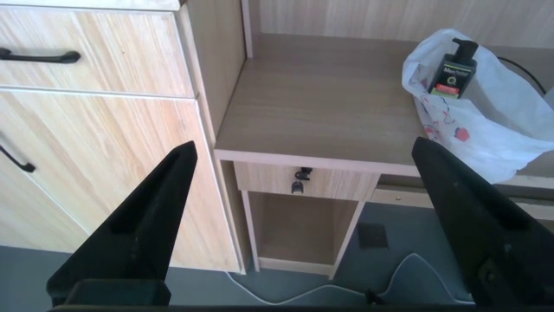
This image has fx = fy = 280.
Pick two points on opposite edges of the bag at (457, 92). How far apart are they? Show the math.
Real size ≈ 28.6 cm
Edges: (411, 53), (536, 158)
Size in pixels = √((536 − 411)² + (158 − 53)²) = 163 px
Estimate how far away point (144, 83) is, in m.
0.421
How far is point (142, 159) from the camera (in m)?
0.572
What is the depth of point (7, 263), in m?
1.176
